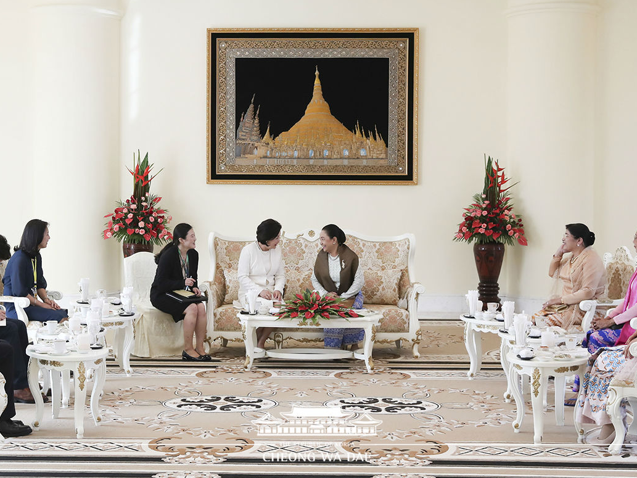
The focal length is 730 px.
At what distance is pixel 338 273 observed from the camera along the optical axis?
7.30 meters

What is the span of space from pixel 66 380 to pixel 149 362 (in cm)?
169

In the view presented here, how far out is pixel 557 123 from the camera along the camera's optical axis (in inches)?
375

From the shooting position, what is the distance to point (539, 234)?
956cm

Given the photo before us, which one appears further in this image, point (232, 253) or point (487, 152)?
point (487, 152)

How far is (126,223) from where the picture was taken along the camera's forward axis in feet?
31.2

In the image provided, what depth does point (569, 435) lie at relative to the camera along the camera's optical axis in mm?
4738

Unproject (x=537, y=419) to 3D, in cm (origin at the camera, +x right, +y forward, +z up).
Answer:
(136, 455, -112)

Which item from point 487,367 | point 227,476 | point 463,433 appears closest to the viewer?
point 227,476

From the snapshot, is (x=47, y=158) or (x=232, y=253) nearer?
(x=232, y=253)

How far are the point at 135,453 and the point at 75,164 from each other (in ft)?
20.5

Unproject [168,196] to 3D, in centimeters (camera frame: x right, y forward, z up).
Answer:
(-208, 1015, 59)

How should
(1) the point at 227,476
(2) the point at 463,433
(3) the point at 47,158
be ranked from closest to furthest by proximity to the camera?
(1) the point at 227,476 < (2) the point at 463,433 < (3) the point at 47,158

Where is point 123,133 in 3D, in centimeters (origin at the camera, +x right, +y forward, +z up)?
(-272, 1021, 147)

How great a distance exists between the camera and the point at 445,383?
6206mm

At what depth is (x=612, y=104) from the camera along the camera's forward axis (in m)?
9.76

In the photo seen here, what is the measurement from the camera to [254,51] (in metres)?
10.0

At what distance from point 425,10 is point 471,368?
552cm

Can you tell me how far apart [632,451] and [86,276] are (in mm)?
7346

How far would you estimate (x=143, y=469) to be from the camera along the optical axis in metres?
4.03

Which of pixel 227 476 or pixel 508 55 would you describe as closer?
pixel 227 476

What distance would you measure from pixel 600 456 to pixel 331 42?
7.08 meters

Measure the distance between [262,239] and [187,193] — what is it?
312cm
